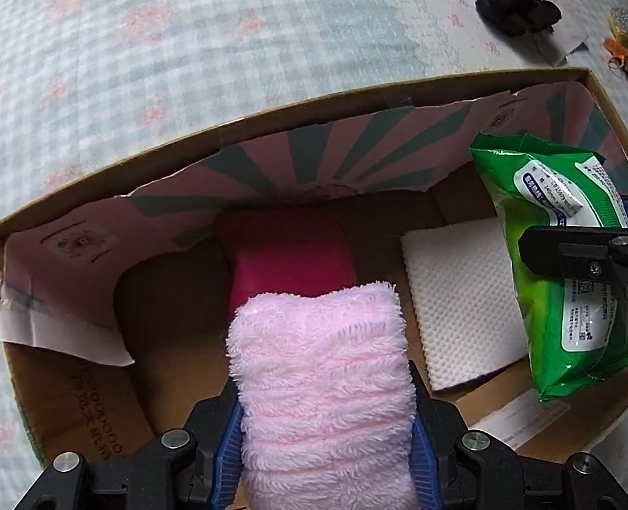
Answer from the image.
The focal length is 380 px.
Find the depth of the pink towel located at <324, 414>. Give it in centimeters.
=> About 8.4 centimeters.
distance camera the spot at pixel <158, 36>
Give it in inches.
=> About 9.5 inches.
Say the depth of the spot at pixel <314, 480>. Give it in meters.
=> About 0.081 meters.
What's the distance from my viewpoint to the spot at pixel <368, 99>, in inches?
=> About 5.5 inches.
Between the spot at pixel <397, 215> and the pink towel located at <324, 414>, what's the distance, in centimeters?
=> About 16.1 centimeters.
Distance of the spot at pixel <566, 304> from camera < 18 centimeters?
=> Yes.
